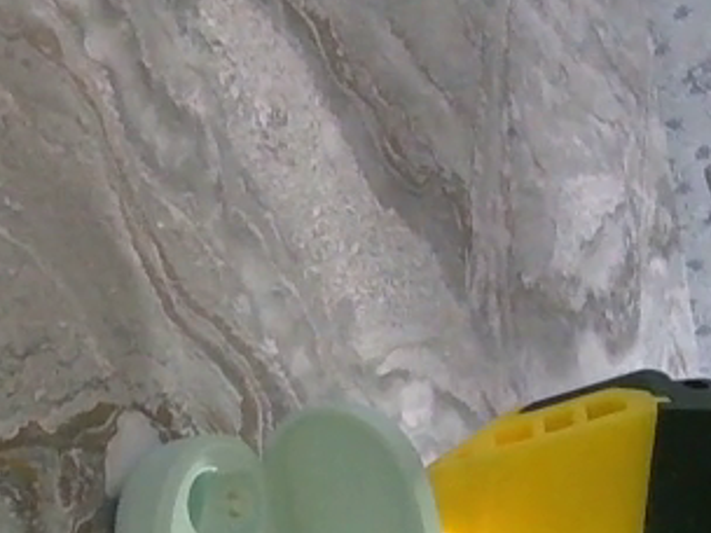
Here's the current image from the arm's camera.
What distance separates pixel (136, 513) from the camera?
(A) 36.7cm (B) 18.6cm
(B) 18.6cm
What distance separates pixel (609, 8) from the camera?
(A) 61.8cm (B) 40.3cm
(A) 61.8cm
What distance separates pixel (693, 136) from the camera?
(A) 18.8cm (B) 154.6cm (C) 38.0cm (D) 76.7cm
(D) 76.7cm
What distance separates pixel (611, 330) from the camera?
(A) 137.1cm (B) 84.1cm (C) 223.7cm (D) 51.6cm
(D) 51.6cm
What distance separates pixel (642, 510) from the camera?
(A) 23.1cm (B) 42.2cm
(A) 23.1cm
What distance separates pixel (31, 494) from the camera?
(A) 10.3cm (B) 17.1cm (C) 6.2cm
(B) 17.1cm
Pixel (534, 410) — depth?
(A) 12.9cm (B) 91.2cm (C) 24.8cm (D) 47.5cm
(C) 24.8cm
